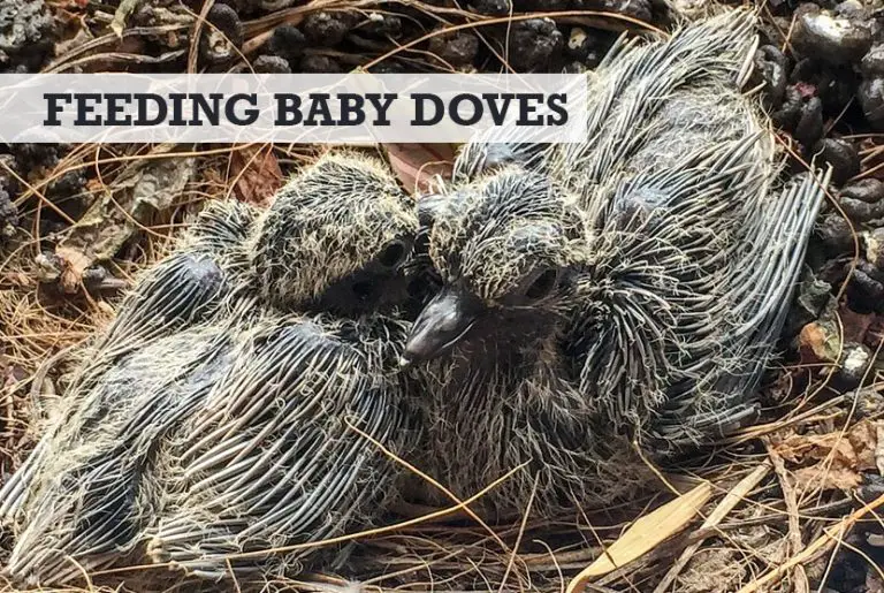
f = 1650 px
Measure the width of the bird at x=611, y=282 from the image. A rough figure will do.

5 centimeters.

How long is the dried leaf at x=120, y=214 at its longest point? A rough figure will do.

3 centimeters.

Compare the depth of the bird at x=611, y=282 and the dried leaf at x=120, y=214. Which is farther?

The dried leaf.

